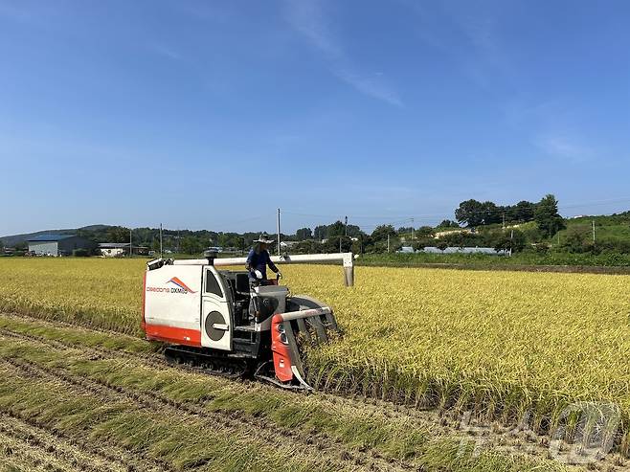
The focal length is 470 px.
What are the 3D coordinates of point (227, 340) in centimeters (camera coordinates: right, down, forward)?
(-131, 157, 706)

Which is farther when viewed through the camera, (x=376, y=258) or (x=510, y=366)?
(x=376, y=258)

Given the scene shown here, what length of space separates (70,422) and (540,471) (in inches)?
193

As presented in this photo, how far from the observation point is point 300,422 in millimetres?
5379

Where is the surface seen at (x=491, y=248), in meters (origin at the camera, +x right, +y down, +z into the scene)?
(26.35, 1.86, 70.25)

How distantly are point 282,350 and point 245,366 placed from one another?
81 cm

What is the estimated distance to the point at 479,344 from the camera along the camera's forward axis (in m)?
6.57

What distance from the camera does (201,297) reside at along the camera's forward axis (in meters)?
7.38

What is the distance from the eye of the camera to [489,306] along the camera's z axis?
11.4 m

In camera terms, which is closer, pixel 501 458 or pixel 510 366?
pixel 501 458

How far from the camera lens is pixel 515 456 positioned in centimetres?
441

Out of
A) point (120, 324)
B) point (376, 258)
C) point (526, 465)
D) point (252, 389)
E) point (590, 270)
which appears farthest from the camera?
point (376, 258)

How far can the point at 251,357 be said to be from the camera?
688 cm

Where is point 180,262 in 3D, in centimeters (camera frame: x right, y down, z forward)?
(-243, 48, 850)

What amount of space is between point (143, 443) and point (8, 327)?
896 centimetres

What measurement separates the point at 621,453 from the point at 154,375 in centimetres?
594

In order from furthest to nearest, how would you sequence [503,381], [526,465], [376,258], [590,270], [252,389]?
[376,258] → [590,270] → [252,389] → [503,381] → [526,465]

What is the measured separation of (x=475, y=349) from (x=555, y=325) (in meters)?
3.45

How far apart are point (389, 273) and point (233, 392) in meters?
24.8

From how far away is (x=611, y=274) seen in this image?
30344 millimetres

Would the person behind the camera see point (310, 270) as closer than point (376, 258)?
Yes

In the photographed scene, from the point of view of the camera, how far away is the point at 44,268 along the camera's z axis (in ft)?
117

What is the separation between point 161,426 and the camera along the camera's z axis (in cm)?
521
